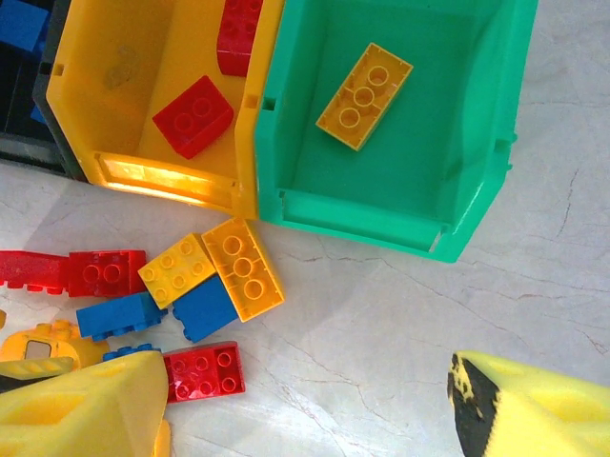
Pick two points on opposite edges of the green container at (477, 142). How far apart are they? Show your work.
True size ≈ 12.0 cm
Edge pixels: (264, 95), (514, 134)
Apparent size = √((514 − 264)² + (134 − 95)²) = 253 px
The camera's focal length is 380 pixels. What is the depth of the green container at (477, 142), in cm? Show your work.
Distance from the camera = focal length × true size ÷ apparent size = 380 × 12.0 ÷ 253 = 18.0 cm
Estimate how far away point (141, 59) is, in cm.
26.0
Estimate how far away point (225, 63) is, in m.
0.264
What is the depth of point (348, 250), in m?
0.257
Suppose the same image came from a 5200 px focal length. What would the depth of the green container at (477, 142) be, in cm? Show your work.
Distance from the camera = focal length × true size ÷ apparent size = 5200 × 12.0 ÷ 253 = 246.6 cm
